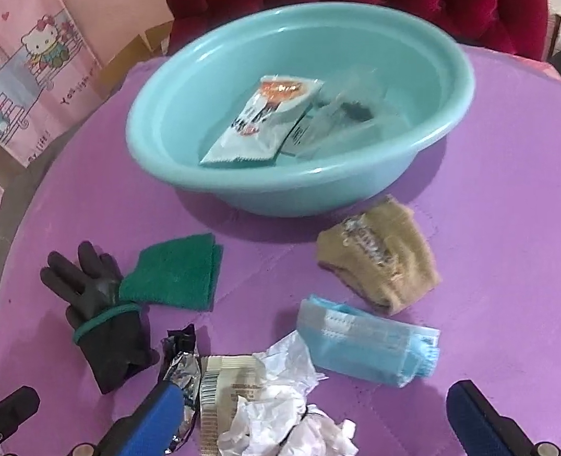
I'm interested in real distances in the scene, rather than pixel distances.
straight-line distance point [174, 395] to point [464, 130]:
32 cm.
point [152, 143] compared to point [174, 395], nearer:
Point [174, 395].
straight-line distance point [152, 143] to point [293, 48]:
20 cm.
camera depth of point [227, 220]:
27 cm.
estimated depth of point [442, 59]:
21 cm.
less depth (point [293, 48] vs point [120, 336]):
Point [120, 336].
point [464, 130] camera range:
27 cm.
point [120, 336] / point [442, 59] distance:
32 cm.
